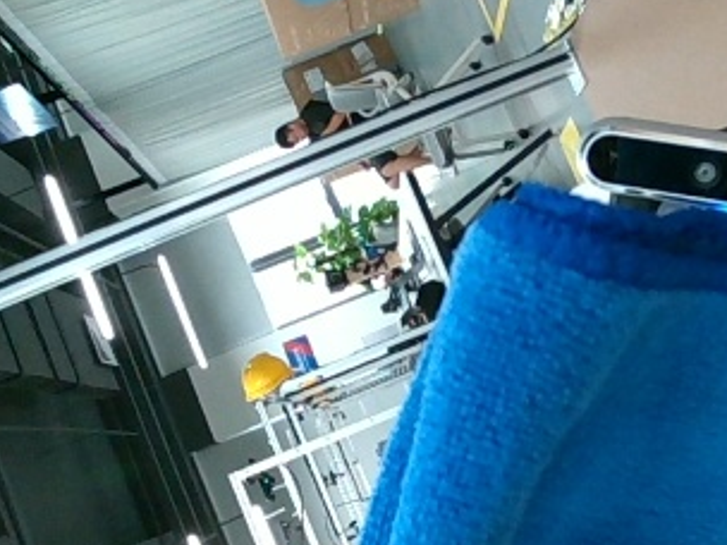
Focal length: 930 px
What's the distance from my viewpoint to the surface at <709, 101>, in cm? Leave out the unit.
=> 96.7
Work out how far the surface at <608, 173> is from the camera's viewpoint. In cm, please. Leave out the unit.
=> 45.6
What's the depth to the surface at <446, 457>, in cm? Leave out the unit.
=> 13.4
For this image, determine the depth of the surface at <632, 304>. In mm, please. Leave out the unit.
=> 129
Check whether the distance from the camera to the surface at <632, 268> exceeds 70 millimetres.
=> yes
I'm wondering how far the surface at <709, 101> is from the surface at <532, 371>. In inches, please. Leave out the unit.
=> 36.4
